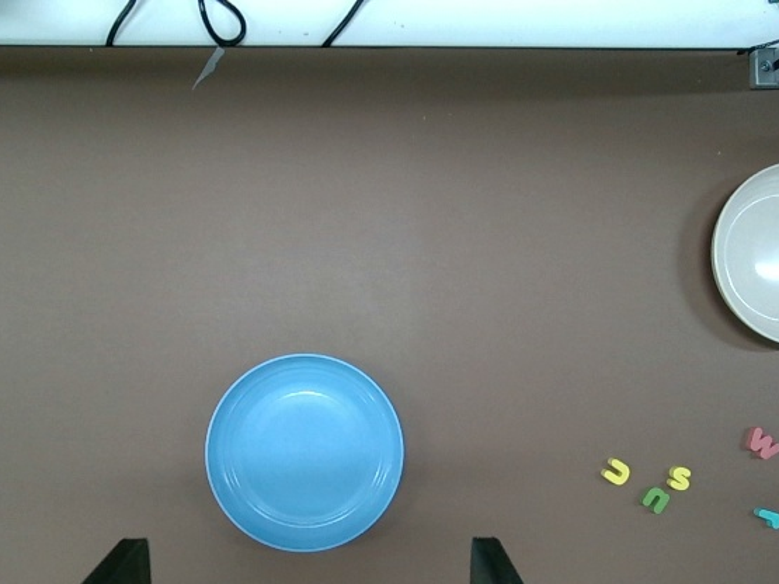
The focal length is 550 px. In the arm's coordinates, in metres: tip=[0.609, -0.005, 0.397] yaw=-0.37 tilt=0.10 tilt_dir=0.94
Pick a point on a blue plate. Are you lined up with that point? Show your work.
Blue plate: at (303, 442)
Where the gripper would land: (328, 405)
Error right in the image ~ -0.026 m
Error up in the image ~ -0.038 m
Image right, in the arm's axes = (cos(yaw), sin(yaw)) = (cos(-0.37), sin(-0.37)) = (0.932, -0.362)
Image up, in the arm's axes = (-sin(yaw), cos(yaw)) = (0.362, 0.932)
Move = error right * image right + error up * image up = -0.026 * (0.932, -0.362) + (-0.038) * (0.362, 0.932) = (-0.038, -0.026) m
Target = tip + move = (0.609, -0.005) + (-0.038, -0.026) = (0.571, -0.031) m
Distance to move = sqrt((-0.038)**2 + (-0.026)**2) = 0.046 m
Lined up (within 0.02 m)? 0.046 >= 0.02, so no
